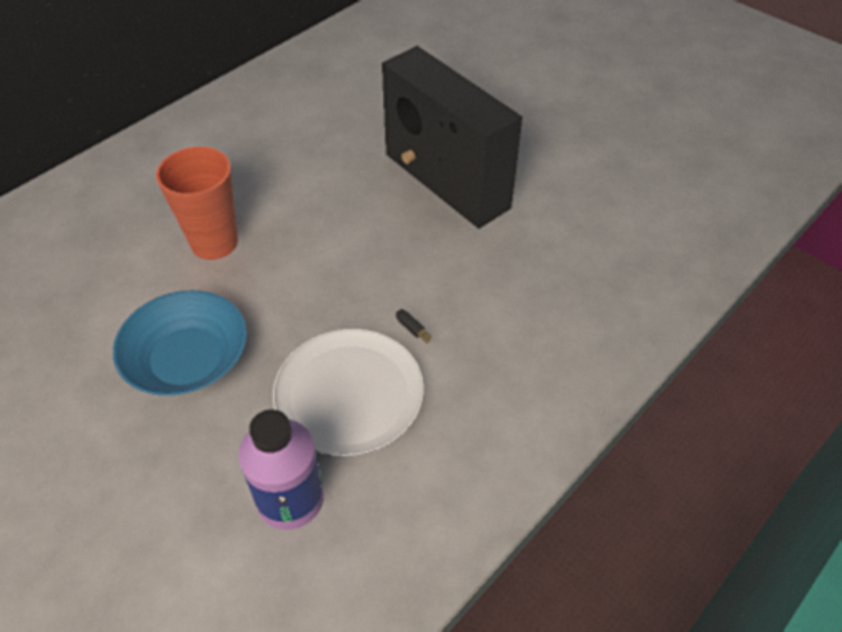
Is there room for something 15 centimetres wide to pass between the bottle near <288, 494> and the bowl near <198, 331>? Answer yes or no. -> no
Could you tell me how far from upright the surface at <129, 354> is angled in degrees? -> 46
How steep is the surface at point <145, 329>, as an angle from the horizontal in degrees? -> 44
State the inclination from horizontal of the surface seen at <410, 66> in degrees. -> 0
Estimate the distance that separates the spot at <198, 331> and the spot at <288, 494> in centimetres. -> 24
